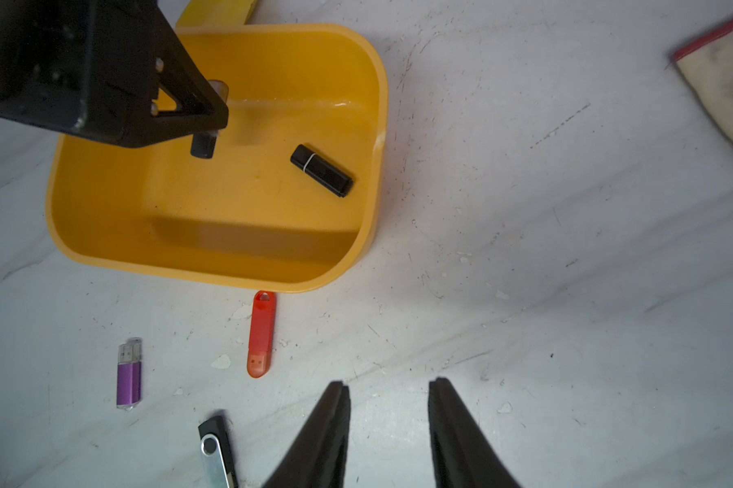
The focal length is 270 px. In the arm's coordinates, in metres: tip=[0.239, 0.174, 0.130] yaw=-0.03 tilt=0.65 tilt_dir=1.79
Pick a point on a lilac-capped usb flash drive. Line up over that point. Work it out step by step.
Lilac-capped usb flash drive: pixel (128, 367)
Going straight down, the gripper lands at: (415, 338)
Offset right in the image ≈ -0.250 m
Offset up in the image ≈ -0.032 m
Image right, in the arm's axes = (cos(yaw), sin(yaw)) = (cos(-0.03), sin(-0.03)) = (1.000, -0.030)
Image up, in the arm's axes = (-sin(yaw), cos(yaw)) = (0.030, 1.000)
Move = offset right · image right + offset up · image up = -0.250 · (1.000, -0.030) + (-0.032) · (0.030, 1.000) = (-0.251, -0.025) m
New position = tip + move = (0.239, 0.174) + (-0.251, -0.025) = (-0.012, 0.149) m
Length of the move = √((-0.251)² + (-0.025)²) = 0.252 m
Lined up already (within 0.02 m)? 0.252 ≥ 0.02, so no
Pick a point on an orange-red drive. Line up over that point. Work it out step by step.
Orange-red drive: pixel (264, 302)
Going straight down, the gripper lands at: (415, 338)
Offset right in the image ≈ -0.124 m
Offset up in the image ≈ 0.023 m
Image right, in the arm's axes = (cos(yaw), sin(yaw)) = (cos(-0.03), sin(-0.03)) = (1.000, -0.030)
Image up, in the arm's axes = (-sin(yaw), cos(yaw)) = (0.030, 1.000)
Move = offset right · image right + offset up · image up = -0.124 · (1.000, -0.030) + 0.023 · (0.030, 1.000) = (-0.123, 0.027) m
New position = tip + move = (0.239, 0.174) + (-0.123, 0.027) = (0.116, 0.201) m
Length of the move = √((-0.123)² + 0.027²) = 0.126 m
Lined up already (within 0.02 m)? 0.126 ≥ 0.02, so no
